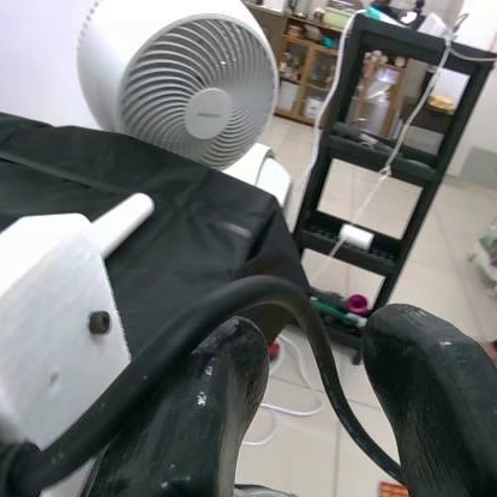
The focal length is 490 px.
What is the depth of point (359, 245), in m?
1.402
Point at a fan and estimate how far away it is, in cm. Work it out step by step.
Pixel: (185, 78)
Edges: (81, 85), (279, 85)
Size in the image = 279 - 81 = 198 px
True size ~ 28.3 cm
Depth = focal length * true size / size in the image = 490 * 28.3 / 198 = 70.0 cm
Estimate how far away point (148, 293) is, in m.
0.394
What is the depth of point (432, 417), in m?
0.071
